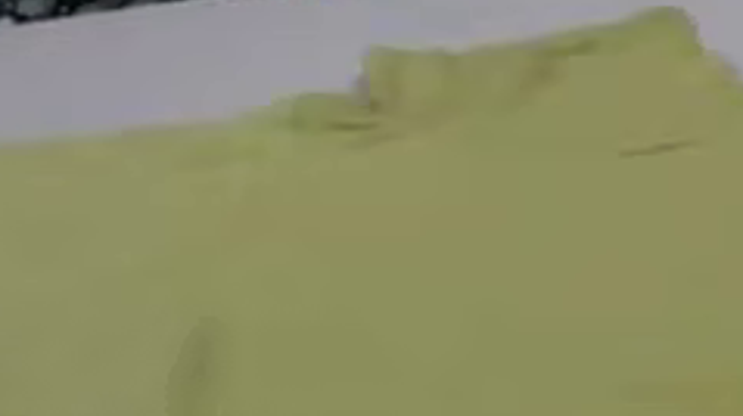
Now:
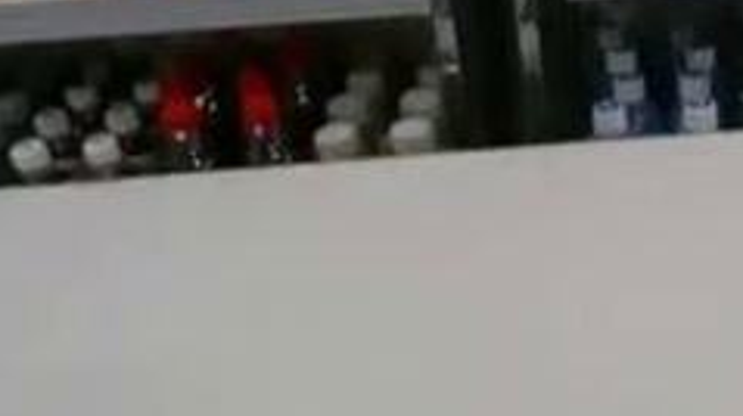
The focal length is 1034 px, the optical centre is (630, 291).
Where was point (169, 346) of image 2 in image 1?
[316, 69]
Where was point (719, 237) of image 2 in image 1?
out of view
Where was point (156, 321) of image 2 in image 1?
[307, 58]
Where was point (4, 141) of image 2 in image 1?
hidden
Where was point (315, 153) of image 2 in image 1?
hidden
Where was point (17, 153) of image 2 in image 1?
hidden
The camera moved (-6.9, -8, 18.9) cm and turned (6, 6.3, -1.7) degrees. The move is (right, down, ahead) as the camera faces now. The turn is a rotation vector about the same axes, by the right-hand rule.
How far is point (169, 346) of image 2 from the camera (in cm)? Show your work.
In image 1: (316, 69)
Lens distortion: small
Without the rotation = (316, 69) rotated by (-6, -6.3, 1.7) degrees = (199, 163)
Parallax in y = 163 - 346 = -183 px
Pixels from centre = 163 - 291 = -128 px
Depth = (focal length * move down - pixels from centre * move ahead) / parallax = (1034 * (-8) - (-128) * 18.9) / (-183) = (-8272 - (-2419.2)) / (-183) = -5852.8 / (-183) = 32.0 cm
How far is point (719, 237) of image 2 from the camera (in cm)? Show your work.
In image 1: out of view, so can't triangulate
Estimated depth: about 35.1 cm
